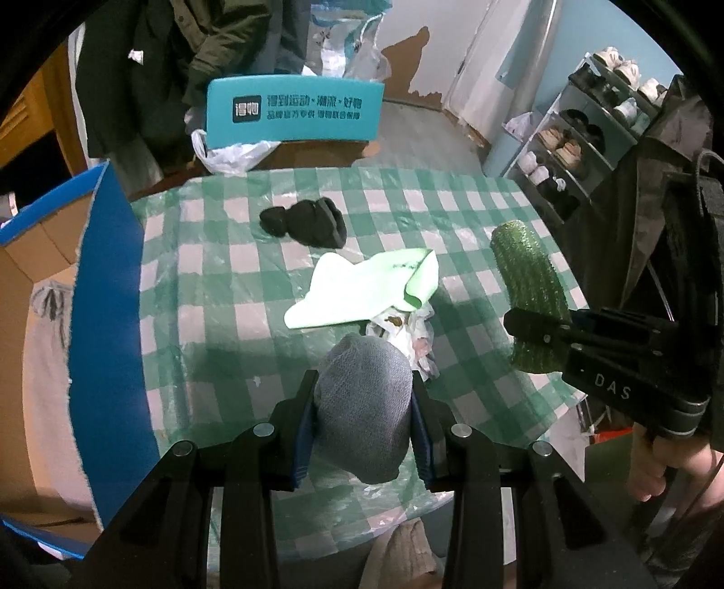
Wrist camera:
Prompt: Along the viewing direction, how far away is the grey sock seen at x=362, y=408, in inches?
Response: 3.6 in

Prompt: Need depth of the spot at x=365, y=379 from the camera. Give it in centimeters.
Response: 9.8 cm

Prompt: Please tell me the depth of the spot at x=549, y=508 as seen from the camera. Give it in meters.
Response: 0.041 m

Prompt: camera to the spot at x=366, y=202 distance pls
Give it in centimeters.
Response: 34.2 cm

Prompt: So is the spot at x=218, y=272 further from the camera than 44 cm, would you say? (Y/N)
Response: N

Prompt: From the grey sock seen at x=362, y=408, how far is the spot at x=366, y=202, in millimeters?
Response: 302 mm

